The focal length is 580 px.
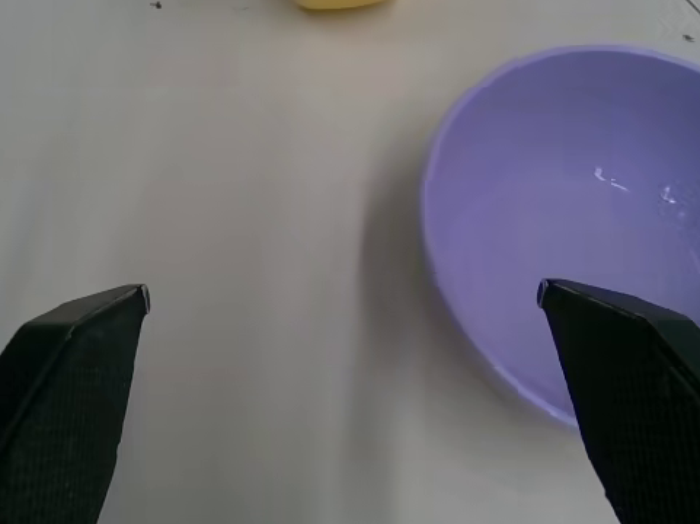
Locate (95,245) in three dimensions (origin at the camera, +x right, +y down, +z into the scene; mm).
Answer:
(-92, -6, 203)

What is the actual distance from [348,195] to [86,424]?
156 mm

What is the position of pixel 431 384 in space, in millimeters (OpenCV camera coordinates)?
(27, 41, 193)

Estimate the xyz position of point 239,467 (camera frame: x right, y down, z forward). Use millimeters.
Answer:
(-35, 64, 179)

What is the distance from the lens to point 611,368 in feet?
0.270

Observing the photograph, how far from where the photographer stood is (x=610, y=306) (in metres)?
0.084

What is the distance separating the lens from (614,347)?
8.2 centimetres

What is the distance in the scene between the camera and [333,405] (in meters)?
0.188

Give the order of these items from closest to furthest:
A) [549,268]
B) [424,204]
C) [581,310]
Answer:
[581,310], [424,204], [549,268]

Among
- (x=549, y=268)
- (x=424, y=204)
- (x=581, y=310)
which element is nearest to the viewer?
(x=581, y=310)

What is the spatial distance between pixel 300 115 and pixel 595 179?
119mm

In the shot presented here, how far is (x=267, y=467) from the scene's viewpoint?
0.180 meters

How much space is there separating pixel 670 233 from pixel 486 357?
10.6 centimetres

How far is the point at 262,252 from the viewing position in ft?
0.681

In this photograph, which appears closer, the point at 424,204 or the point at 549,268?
the point at 424,204

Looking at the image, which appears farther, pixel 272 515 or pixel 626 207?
pixel 626 207

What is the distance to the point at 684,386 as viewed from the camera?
0.068 metres

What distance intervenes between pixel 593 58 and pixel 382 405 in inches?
5.34

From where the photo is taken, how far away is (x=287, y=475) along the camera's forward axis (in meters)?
0.180

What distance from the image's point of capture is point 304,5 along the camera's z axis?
24.5cm

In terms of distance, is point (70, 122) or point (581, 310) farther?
point (70, 122)

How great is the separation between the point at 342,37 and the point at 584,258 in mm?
137

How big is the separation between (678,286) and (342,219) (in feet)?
0.410
